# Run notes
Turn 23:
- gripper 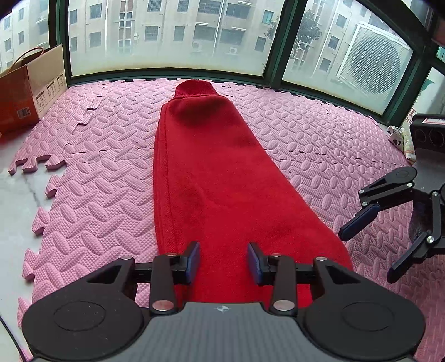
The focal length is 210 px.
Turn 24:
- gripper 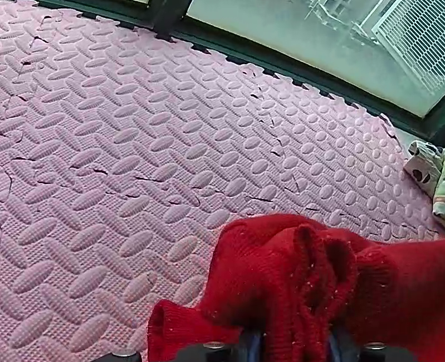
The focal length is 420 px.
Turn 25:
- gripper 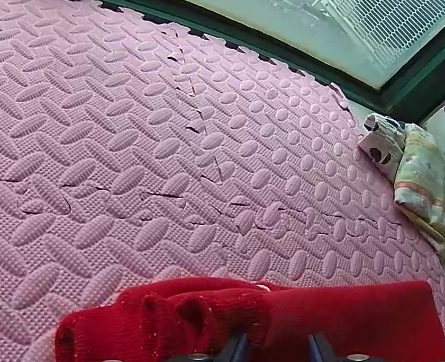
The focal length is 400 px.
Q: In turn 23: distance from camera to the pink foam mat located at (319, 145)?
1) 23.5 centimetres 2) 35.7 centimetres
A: 2
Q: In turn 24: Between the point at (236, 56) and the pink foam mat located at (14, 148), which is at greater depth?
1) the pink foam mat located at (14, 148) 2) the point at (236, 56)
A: 2
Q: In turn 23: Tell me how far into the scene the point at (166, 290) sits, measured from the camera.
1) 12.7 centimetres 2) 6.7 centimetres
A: 2
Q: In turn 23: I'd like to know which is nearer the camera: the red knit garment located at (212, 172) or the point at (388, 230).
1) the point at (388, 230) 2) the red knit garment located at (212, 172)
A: 2
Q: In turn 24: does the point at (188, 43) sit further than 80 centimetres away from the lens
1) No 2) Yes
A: 1
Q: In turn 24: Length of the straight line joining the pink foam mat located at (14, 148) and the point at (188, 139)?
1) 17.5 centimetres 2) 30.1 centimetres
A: 1
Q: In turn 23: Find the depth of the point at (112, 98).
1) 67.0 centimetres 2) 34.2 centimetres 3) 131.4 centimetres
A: 2
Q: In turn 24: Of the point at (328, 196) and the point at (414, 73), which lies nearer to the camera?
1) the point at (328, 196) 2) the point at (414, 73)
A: 1
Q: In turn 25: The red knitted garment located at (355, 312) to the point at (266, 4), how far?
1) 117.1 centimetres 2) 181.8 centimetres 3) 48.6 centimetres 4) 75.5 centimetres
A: 3
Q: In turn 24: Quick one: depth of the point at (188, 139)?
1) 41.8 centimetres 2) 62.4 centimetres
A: 1
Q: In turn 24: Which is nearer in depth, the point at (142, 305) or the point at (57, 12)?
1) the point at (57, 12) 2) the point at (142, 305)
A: 2
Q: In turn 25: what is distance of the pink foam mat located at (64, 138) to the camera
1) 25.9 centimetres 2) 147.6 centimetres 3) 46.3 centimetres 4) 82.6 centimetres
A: 1
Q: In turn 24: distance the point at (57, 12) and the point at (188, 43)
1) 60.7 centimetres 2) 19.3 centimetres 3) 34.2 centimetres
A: 2
